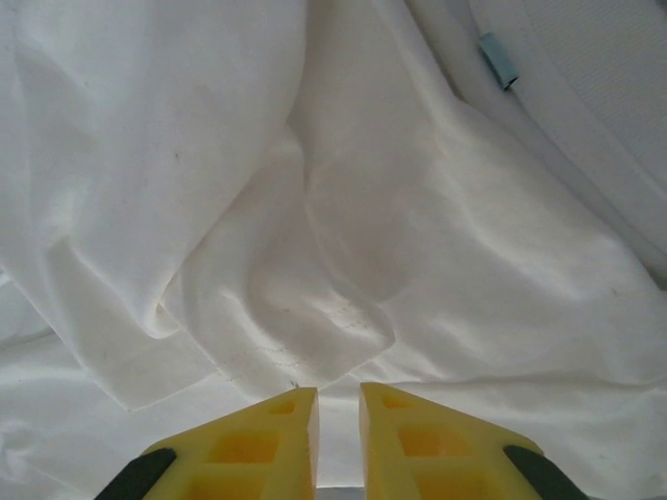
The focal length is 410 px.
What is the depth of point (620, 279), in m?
0.121
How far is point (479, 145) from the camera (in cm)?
11.8
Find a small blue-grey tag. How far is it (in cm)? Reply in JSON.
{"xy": [498, 60], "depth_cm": 10.5}
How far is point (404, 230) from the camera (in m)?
0.137
